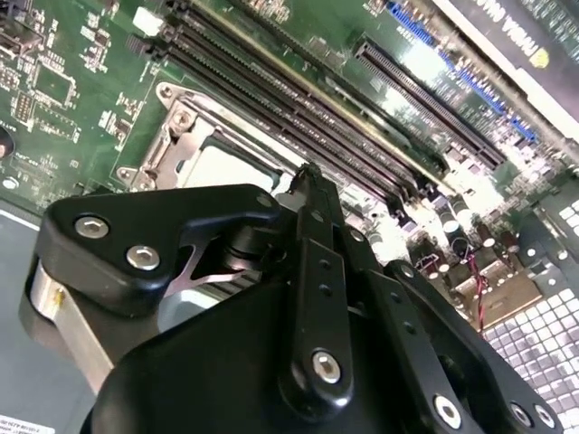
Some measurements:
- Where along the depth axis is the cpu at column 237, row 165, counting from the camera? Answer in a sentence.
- The depth at the cpu at column 237, row 165 is 0.179 metres.
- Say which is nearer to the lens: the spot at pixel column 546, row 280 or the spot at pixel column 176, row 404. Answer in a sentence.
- From the camera's viewpoint, the closer of the spot at pixel column 546, row 280 and the spot at pixel column 176, row 404 is the spot at pixel column 176, row 404.
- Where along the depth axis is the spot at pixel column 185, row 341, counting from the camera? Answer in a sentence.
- The distance from the camera to the spot at pixel column 185, row 341 is 0.065 metres.
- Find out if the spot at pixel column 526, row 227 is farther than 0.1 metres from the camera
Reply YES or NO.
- YES
